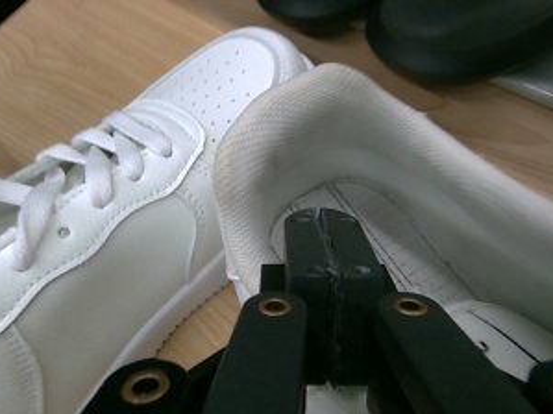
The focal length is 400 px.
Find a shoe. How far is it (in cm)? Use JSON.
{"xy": [60, 267], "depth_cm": 13.0}
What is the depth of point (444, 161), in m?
0.10
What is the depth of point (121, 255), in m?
0.14
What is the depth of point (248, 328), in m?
0.07
